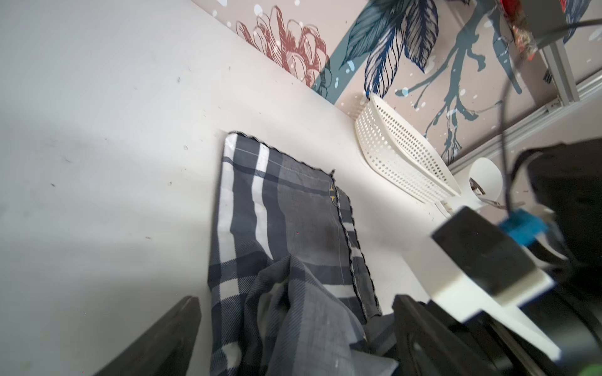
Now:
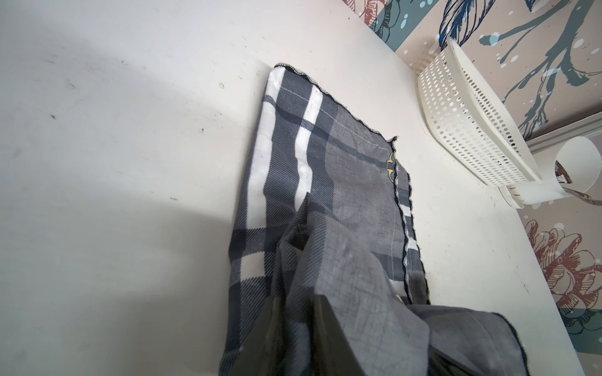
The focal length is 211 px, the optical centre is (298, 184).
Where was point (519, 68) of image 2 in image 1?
[429, 111]
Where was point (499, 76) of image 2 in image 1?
[417, 117]
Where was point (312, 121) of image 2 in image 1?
[263, 170]
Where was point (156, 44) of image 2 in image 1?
[132, 122]
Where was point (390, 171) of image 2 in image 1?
[333, 197]
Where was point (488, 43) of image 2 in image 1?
[402, 95]
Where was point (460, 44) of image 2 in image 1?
[381, 97]
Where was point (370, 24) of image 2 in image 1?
[310, 86]
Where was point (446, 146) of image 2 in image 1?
[384, 175]
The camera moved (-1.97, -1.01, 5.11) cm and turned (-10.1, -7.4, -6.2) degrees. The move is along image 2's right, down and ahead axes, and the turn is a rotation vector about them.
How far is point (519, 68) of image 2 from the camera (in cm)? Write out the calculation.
Same point in image 1: (429, 111)
Lens distortion: small, but non-square pixels can throw off triangulation
Depth by eye ≈ 52.5 cm
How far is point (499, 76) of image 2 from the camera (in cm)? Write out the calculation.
Same point in image 1: (417, 117)
Lens distortion: small, but non-square pixels can throw off triangulation
Depth by eye ≈ 54.3 cm
